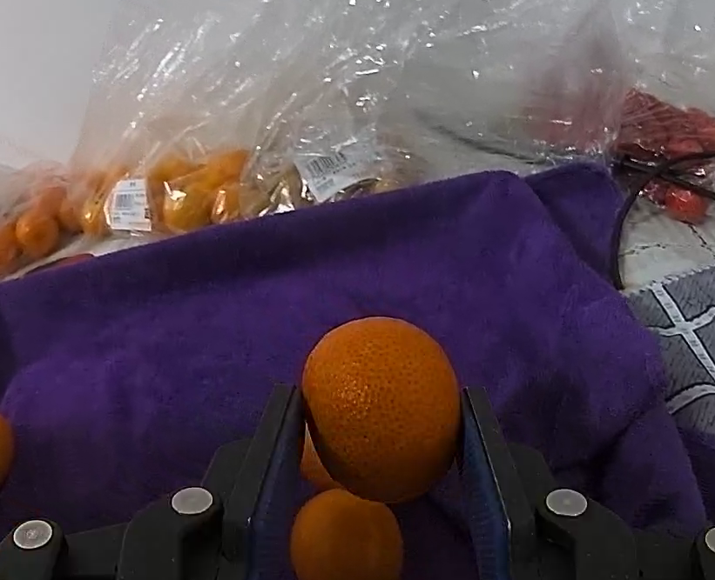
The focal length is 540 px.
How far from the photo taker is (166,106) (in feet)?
1.144

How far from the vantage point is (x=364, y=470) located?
103mm

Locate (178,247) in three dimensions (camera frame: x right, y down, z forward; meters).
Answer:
(-0.096, -0.022, 0.278)

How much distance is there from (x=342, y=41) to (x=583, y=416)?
0.794 feet

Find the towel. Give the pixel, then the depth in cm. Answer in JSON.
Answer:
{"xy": [239, 334], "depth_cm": 25.1}

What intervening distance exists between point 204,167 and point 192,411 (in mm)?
195

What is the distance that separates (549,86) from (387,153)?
0.325 feet

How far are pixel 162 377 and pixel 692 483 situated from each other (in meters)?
0.217

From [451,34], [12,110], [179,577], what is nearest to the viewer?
[179,577]

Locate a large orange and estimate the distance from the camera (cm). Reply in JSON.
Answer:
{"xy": [381, 431], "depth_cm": 10.1}

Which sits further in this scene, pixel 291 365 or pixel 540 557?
pixel 291 365

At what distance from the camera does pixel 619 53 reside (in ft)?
0.729

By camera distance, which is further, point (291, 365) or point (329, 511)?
point (291, 365)

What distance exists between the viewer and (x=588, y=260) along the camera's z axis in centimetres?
23.1

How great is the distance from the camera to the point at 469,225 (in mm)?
250

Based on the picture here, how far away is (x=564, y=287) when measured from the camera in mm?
176

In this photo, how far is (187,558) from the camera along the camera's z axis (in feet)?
0.219

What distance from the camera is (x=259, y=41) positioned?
331mm

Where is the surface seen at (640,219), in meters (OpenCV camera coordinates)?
(0.148, -0.036, 0.251)
